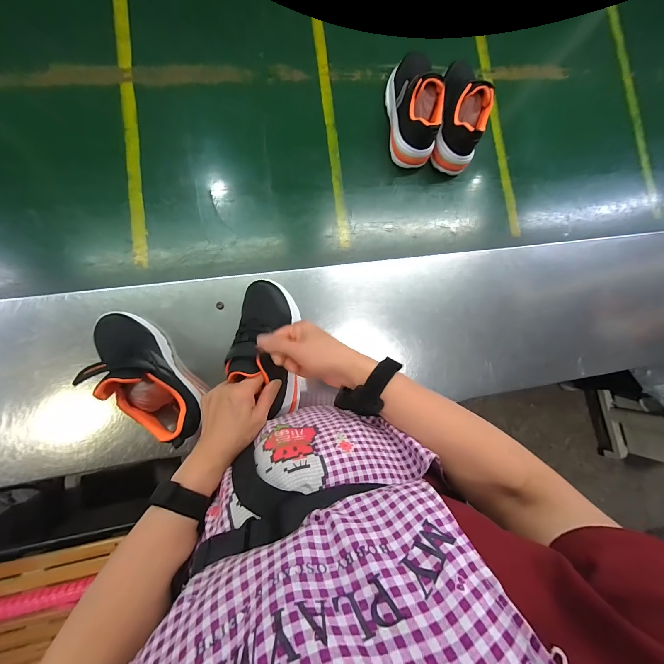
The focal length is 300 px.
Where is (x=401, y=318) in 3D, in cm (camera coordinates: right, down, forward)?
(12.5, -2.5, 52.9)

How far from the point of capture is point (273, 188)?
1.763 ft

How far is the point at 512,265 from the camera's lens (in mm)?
556

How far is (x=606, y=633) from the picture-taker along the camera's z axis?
0.138m

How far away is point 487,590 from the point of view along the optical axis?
154 mm

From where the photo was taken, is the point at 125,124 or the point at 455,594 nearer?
the point at 455,594

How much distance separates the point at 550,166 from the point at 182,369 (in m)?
0.820

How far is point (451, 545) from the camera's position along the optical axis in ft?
0.566

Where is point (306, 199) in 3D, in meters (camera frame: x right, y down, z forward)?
(-0.047, -0.242, 0.542)

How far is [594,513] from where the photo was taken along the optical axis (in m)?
0.236

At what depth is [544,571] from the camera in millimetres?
167

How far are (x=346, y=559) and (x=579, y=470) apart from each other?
1742 millimetres

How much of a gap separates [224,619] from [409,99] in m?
0.678

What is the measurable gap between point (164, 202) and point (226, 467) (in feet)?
1.480

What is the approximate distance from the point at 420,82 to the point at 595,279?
515mm

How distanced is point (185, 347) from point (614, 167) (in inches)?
36.23

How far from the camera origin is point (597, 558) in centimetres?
18.1

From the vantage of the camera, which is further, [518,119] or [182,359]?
[518,119]

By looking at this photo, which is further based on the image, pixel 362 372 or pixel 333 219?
pixel 333 219

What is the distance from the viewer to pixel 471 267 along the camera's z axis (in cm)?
54.8

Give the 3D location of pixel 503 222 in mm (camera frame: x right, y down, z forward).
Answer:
(347, -221, 600)

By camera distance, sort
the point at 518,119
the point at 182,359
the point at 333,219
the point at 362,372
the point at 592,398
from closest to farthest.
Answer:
the point at 362,372 < the point at 182,359 < the point at 333,219 < the point at 518,119 < the point at 592,398

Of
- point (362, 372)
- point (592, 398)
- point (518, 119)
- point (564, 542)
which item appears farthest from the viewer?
point (592, 398)
